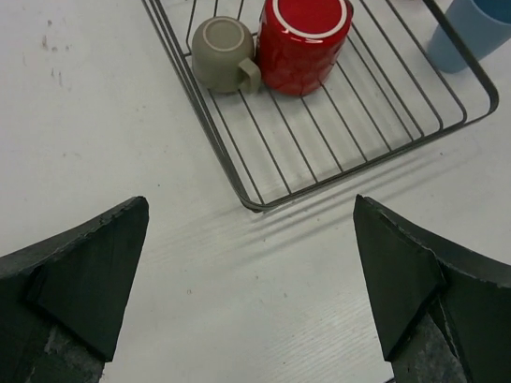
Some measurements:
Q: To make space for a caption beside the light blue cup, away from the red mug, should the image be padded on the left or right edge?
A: Right
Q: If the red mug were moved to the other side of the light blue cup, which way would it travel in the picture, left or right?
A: Right
